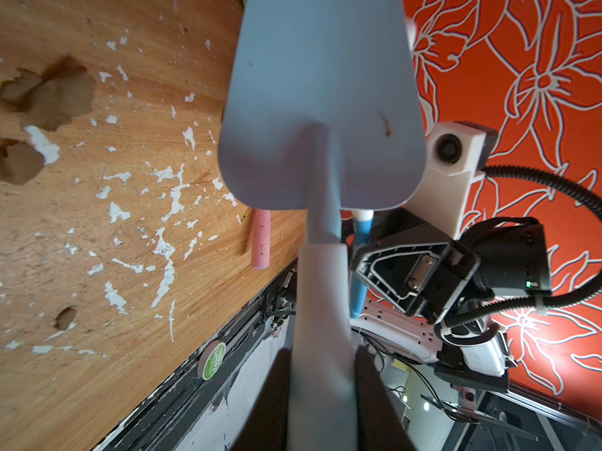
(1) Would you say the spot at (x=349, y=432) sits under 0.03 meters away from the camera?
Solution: No
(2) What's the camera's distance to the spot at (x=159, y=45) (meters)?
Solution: Around 0.177 meters.
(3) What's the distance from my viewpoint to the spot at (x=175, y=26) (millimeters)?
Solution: 183 millimeters or so.
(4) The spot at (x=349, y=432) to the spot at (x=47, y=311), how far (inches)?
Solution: Close to 7.5 inches.
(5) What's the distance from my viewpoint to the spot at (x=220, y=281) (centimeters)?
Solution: I'd say 33.4 centimeters.
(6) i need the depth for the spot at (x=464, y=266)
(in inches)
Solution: 7.8 inches or so.
